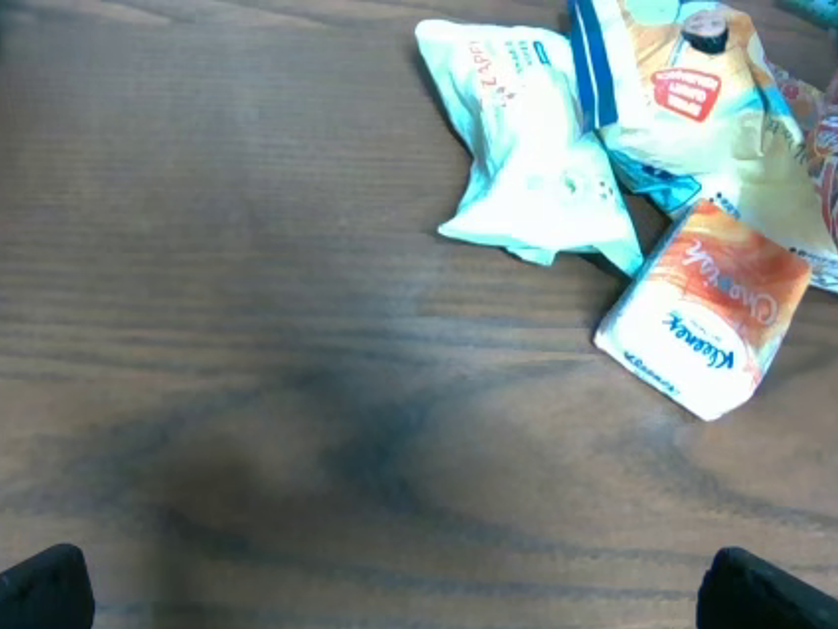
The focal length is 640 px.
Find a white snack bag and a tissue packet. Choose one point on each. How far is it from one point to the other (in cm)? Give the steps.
White snack bag: pixel (540, 204), depth ≈ 24.9 cm
Tissue packet: pixel (694, 325), depth ≈ 23.3 cm
Gap across the image ≈ 7.1 cm
Depth gap = 24.9 − 23.3 = 1.6 cm
Straight-line distance = √(gap across the image² + depth gap²) = √(7.1² + 1.6²) = 7.3 cm
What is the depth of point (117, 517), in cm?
20.8
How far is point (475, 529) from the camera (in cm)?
21.9
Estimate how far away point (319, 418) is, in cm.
22.9
